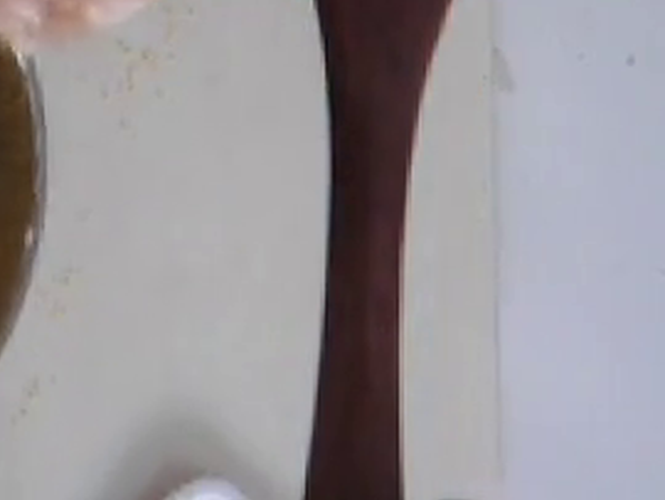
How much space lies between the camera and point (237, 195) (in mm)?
424

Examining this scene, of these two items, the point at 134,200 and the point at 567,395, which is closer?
the point at 134,200

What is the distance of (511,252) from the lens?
598mm

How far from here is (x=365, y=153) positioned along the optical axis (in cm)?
10.6

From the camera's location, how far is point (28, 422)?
36.5 centimetres

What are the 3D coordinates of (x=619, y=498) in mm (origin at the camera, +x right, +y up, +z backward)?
(147, -128, -619)

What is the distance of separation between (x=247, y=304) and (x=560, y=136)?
0.619 feet

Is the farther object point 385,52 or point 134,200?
point 134,200

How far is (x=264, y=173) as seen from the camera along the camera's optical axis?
43.4 centimetres

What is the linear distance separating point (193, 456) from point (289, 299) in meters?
0.070

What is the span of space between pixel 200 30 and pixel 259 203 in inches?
2.81

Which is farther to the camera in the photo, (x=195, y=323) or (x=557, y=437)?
(x=557, y=437)

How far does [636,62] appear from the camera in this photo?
0.510m

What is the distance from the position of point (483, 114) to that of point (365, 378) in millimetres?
470

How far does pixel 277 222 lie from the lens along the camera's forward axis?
446 millimetres

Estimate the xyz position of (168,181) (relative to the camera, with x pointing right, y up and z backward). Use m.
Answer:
(-0.053, 0.022, -0.393)

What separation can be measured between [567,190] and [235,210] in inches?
7.81

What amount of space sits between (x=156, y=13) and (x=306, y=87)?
86 mm

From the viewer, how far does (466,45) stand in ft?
1.750

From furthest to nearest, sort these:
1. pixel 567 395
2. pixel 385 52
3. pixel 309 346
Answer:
1. pixel 567 395
2. pixel 309 346
3. pixel 385 52

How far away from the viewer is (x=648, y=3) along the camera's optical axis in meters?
0.496

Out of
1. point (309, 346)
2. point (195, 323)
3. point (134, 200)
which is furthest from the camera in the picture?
point (309, 346)

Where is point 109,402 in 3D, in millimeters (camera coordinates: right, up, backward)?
(-72, -49, -392)
